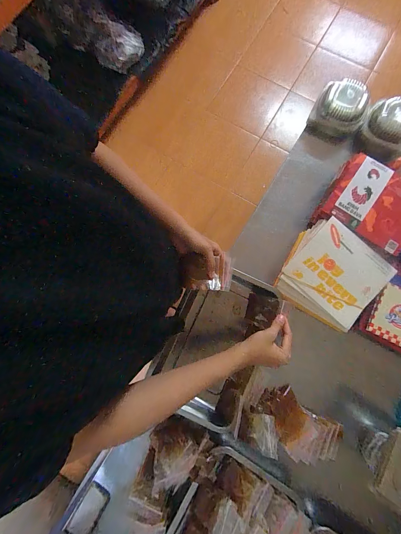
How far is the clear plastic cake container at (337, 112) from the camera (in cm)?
63.1
